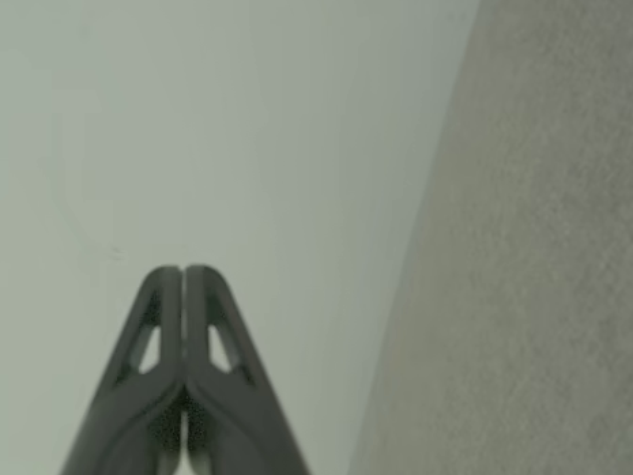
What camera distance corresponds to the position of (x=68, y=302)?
74.0cm

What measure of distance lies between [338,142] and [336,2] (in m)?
0.136

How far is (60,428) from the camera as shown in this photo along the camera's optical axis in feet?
2.795

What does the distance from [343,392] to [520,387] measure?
616 mm

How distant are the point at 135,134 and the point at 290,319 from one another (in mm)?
299

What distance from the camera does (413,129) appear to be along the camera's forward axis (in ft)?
2.203

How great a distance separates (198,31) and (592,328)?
1.458 ft

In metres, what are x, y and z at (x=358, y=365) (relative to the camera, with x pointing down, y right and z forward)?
(0.159, 0.050, 0.852)

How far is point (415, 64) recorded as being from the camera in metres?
0.630

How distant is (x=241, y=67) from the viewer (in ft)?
1.984

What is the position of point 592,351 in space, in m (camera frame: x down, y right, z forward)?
(0.037, 0.088, 0.236)

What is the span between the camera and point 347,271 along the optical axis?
2.515ft

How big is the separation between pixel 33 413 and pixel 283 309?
37.4 centimetres

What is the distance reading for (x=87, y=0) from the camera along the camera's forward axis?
54.6cm

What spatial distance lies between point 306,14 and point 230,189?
0.188 m

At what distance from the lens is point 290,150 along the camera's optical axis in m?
0.663

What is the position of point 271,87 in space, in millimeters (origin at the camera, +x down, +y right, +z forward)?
(-139, -43, 621)

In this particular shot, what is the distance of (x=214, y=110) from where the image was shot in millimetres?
625
